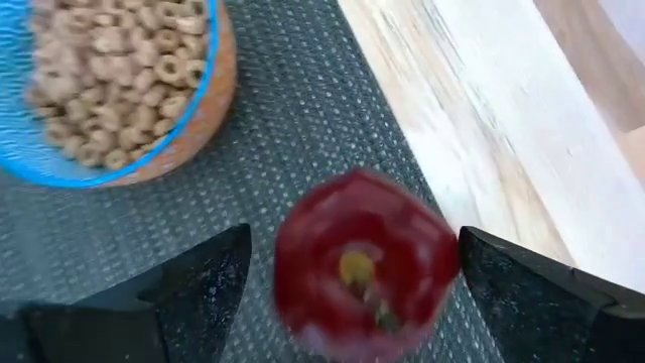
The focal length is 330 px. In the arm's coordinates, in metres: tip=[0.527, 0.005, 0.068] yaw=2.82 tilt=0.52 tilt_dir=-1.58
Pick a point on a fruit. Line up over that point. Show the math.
Fruit: pixel (363, 264)
Where the gripper would land: (357, 239)
Error right in the picture ≈ 0.002 m
Error up in the picture ≈ -0.007 m
Picture right, in the arm's axes = (cos(yaw), sin(yaw)) = (cos(2.82), sin(2.82)) = (-0.949, 0.316)
Picture up, in the arm's axes = (-sin(yaw), cos(yaw)) = (-0.316, -0.949)
Move = error right × picture right + error up × picture up = 0.002 × (-0.949, 0.316) + (-0.007) × (-0.316, -0.949) = (0.000, 0.007) m
New position = tip + move = (0.527, 0.005) + (0.000, 0.007) = (0.527, 0.012) m
Distance to move = √(0.000² + 0.007²) = 0.007 m
Lined up before the move (within 0.02 m)? 0.007 < 0.02, so yes
